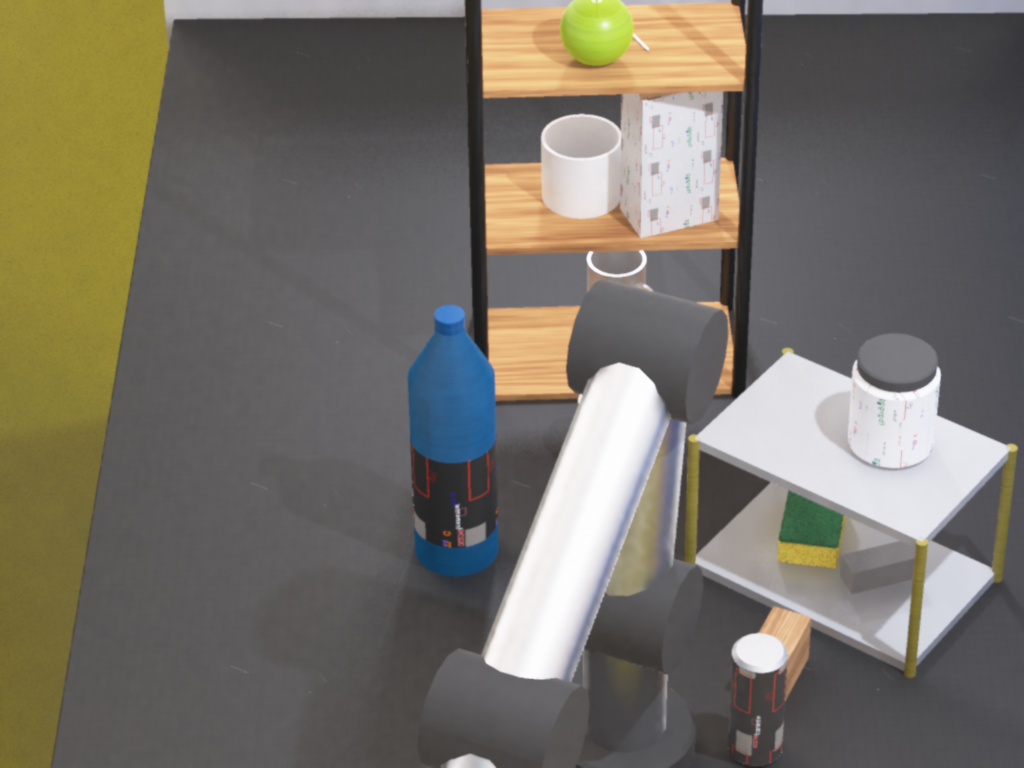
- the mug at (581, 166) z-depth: 3.36m
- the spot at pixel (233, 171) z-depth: 3.85m
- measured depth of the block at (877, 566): 3.22m
